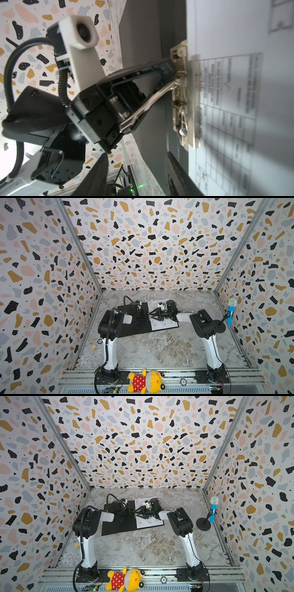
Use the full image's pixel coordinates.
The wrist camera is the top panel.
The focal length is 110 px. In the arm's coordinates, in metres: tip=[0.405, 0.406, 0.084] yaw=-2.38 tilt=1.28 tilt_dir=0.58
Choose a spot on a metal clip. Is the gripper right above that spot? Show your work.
Metal clip: at (181, 101)
Spot straight below the gripper: (188, 144)
Offset right in the image ≈ -0.011 m
Offset up in the image ≈ 0.037 m
Image right, in the arm's axes = (cos(yaw), sin(yaw)) = (cos(-2.38), sin(-2.38)) = (-0.724, -0.690)
Image up, in the arm's axes = (-sin(yaw), cos(yaw)) = (0.690, -0.724)
Move = offset right * image right + offset up * image up = -0.011 * (-0.724, -0.690) + 0.037 * (0.690, -0.724) = (0.033, -0.019) m
Target = tip + move = (0.405, 0.406) + (0.033, -0.019) = (0.438, 0.387) m
Distance to move = sqrt(0.033^2 + (-0.019)^2) = 0.038 m
Lined up (within 0.02 m)? 0.038 >= 0.02, so no
